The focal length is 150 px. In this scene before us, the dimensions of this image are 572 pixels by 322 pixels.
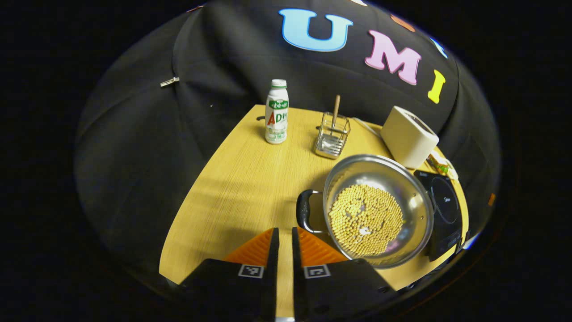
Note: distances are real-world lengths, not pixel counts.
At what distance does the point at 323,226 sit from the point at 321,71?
0.675 m

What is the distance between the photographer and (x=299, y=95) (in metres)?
0.630

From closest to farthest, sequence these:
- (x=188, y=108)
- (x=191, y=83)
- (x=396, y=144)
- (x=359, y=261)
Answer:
(x=359, y=261) < (x=396, y=144) < (x=191, y=83) < (x=188, y=108)

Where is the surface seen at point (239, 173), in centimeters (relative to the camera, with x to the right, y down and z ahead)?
(-11.0, 2.3, 31.0)

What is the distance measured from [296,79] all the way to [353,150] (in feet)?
1.467

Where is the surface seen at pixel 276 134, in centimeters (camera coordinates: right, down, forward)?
(-3.4, -8.8, 37.4)

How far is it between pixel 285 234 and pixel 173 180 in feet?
2.281

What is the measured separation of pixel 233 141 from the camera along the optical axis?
38.5 centimetres

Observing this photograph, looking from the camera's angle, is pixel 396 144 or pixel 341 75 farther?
pixel 341 75

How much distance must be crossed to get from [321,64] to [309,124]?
1.163 feet

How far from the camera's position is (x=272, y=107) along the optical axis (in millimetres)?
312

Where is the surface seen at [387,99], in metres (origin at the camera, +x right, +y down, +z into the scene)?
(0.536, -0.399, 0.576)

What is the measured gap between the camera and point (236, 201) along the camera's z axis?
0.259 metres

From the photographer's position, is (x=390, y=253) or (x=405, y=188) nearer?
(x=390, y=253)

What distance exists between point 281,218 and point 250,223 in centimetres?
5.9

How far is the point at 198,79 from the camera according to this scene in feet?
1.579

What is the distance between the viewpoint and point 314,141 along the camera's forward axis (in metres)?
0.435

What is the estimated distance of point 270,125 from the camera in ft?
1.159

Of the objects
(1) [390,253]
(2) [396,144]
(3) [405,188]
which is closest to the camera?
(1) [390,253]

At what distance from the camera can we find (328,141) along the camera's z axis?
363mm

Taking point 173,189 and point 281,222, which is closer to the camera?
point 281,222

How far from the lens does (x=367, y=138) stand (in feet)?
1.626

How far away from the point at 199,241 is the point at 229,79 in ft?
2.336
